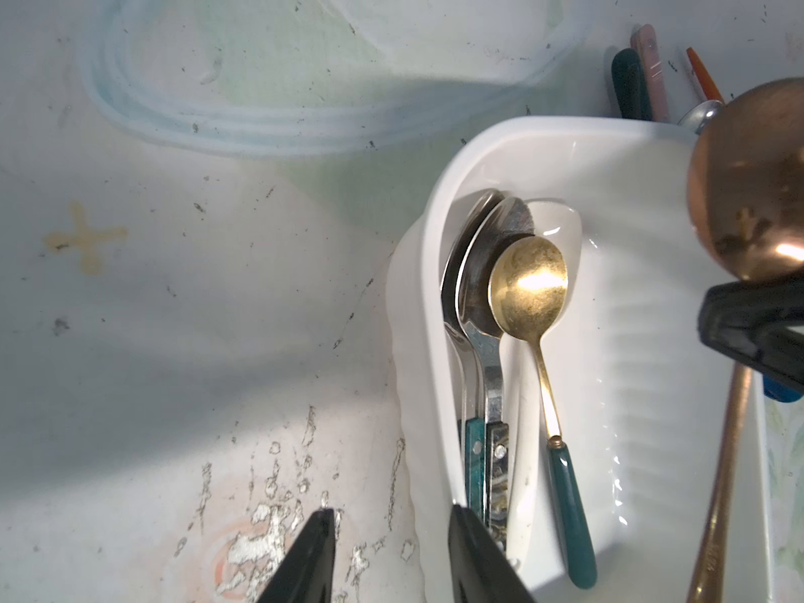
Question: What's the left-right, up-down, front-back correction to get the jaws on the gold spoon seen at (529,287)? [mm]
Answer: right 62; up 31; forward 80

